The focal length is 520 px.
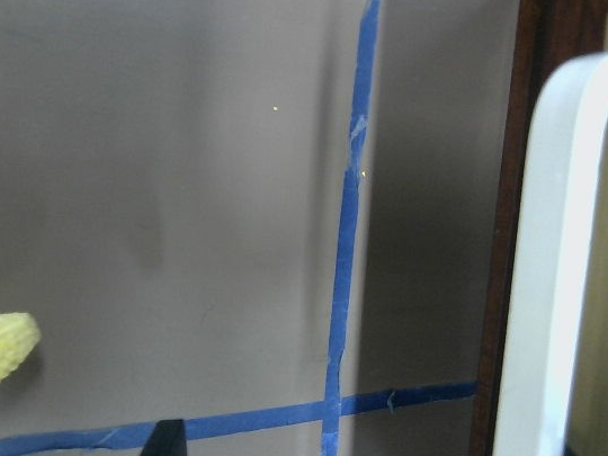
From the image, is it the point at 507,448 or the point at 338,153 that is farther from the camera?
the point at 338,153

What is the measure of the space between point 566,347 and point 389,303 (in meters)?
0.144

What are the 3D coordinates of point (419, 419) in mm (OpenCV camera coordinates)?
(68, 113, 305)

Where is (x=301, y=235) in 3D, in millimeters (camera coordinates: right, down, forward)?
(-1, 4, 258)

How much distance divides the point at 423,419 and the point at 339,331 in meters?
0.086

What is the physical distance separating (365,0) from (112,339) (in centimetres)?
20.0

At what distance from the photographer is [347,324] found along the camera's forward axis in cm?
27.5

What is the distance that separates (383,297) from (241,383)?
0.292ft

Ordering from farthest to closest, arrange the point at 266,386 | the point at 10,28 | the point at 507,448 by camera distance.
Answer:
the point at 266,386
the point at 10,28
the point at 507,448

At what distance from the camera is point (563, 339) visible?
145 millimetres

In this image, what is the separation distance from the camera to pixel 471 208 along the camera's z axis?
1.006 feet

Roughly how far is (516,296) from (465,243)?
0.153 metres

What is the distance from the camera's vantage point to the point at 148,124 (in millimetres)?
219

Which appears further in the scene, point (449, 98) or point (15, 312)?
point (449, 98)

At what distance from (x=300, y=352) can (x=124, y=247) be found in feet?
0.336

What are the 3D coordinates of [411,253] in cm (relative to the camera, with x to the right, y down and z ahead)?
(6.0, 1.4, 29.0)

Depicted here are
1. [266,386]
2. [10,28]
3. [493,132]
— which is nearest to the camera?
[10,28]

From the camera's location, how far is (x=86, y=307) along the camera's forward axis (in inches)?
8.47

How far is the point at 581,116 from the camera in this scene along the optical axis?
0.506 ft

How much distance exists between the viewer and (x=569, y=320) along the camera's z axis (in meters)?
0.147

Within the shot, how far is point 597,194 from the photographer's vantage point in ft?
0.590

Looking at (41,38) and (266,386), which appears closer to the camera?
(41,38)

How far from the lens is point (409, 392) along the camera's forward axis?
0.300m
